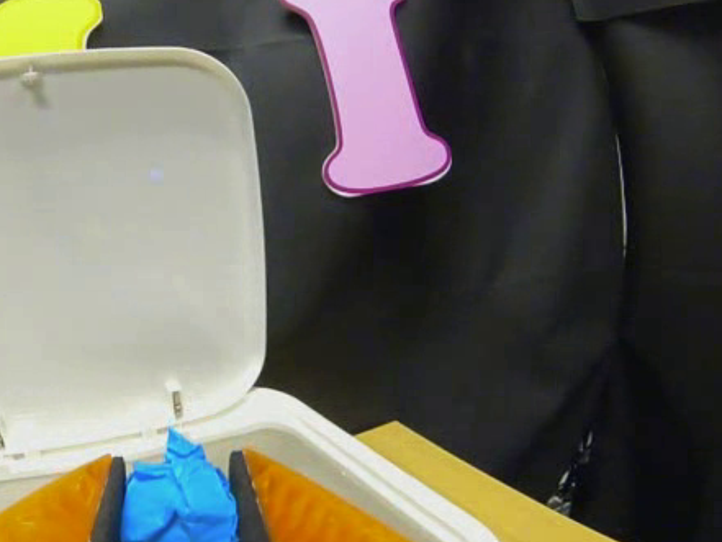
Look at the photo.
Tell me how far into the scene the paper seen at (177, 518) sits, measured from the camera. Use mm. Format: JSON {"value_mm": 107}
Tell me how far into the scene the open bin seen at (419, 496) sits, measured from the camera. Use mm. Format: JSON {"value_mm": 170}
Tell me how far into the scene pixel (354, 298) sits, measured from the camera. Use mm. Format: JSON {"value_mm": 634}
